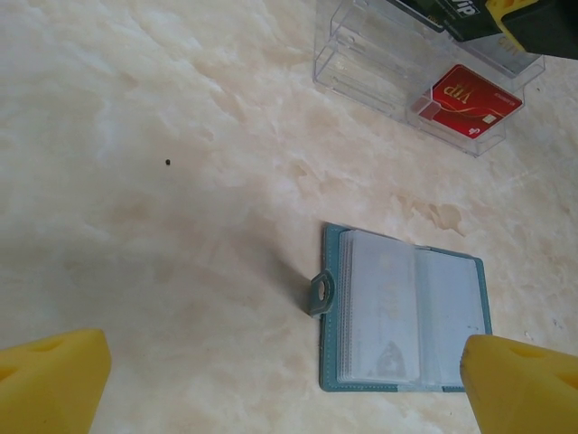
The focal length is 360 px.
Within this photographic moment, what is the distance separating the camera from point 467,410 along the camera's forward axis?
254mm

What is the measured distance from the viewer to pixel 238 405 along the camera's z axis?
0.18m

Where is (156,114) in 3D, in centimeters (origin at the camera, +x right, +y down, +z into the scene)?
(-7.6, -6.3, 21.2)

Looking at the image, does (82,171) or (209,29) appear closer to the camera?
(82,171)

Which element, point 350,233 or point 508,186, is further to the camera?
point 508,186

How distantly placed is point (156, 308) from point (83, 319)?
0.03 meters

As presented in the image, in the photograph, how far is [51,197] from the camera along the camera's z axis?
0.17m

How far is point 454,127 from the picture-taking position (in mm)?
333

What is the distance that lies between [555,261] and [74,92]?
1.486 ft

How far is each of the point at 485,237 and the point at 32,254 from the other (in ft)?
1.13

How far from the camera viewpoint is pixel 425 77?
1.054 feet

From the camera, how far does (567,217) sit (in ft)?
1.34

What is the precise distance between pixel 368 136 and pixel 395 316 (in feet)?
0.47

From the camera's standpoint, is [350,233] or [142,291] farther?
[350,233]

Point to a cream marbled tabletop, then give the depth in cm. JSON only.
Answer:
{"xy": [181, 272], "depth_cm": 19.2}

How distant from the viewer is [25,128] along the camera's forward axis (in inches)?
6.98

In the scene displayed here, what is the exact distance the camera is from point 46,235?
0.17 meters

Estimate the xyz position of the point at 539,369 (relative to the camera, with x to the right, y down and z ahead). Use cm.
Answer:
(5.2, 3.0, 7.1)
